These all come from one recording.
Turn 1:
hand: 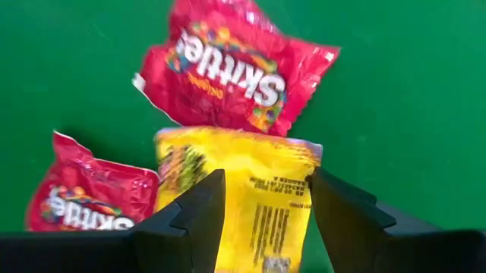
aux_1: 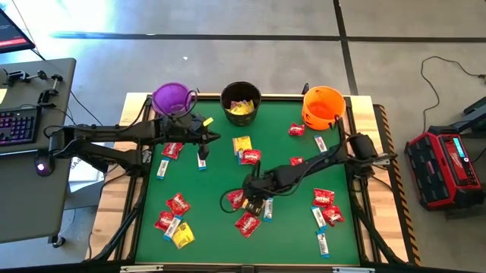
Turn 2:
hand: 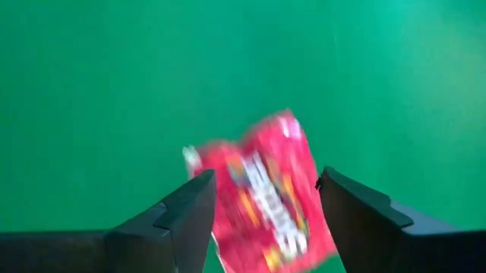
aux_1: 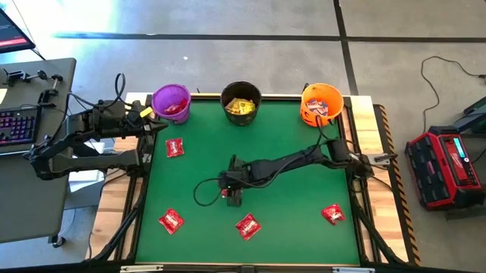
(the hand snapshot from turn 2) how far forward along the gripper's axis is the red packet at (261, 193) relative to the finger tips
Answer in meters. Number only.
0.023
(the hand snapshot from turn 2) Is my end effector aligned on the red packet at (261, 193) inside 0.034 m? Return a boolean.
true
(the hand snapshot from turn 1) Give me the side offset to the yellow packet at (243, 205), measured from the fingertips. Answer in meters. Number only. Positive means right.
-0.012
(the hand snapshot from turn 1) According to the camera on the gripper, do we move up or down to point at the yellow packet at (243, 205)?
down
